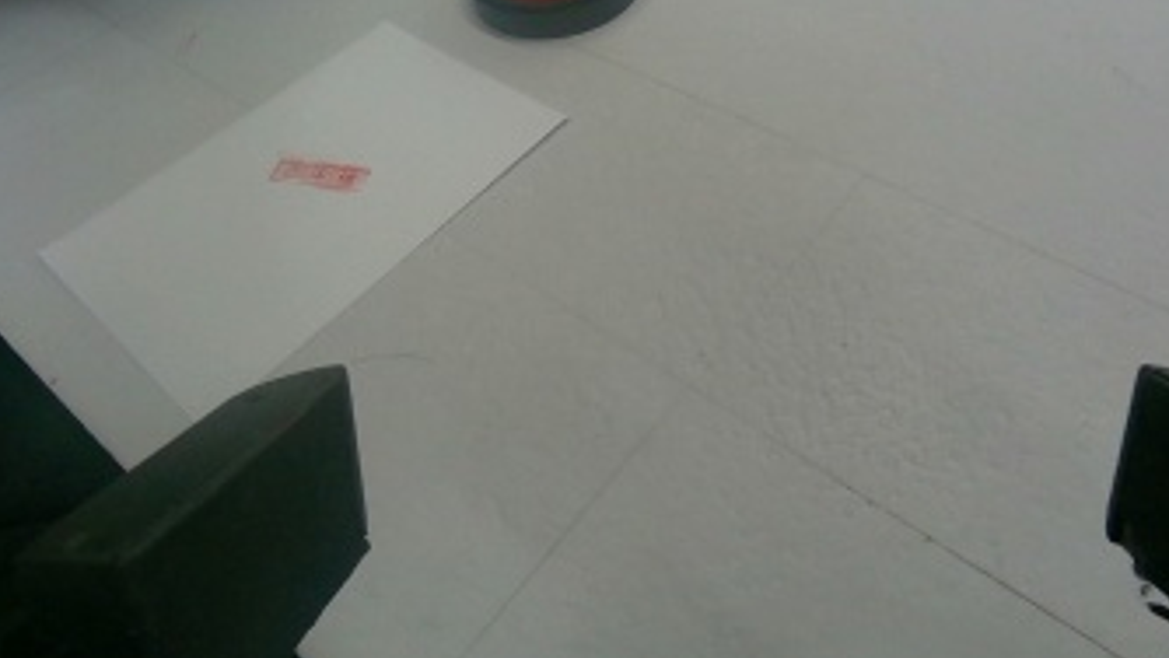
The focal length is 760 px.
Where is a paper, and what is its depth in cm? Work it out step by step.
Location: (253, 236)
Edge pixels: (118, 337), (500, 84)
Apparent span = sqrt((500 - 118)^2 + (337 - 84)^2) = 458 px
True span ≈ 14.8 cm
Distance from the camera = focal length * true span / apparent span = 760 * 14.8 / 458 = 24.6 cm
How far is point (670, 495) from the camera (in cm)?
18.6
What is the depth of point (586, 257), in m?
0.228
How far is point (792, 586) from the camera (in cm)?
17.2
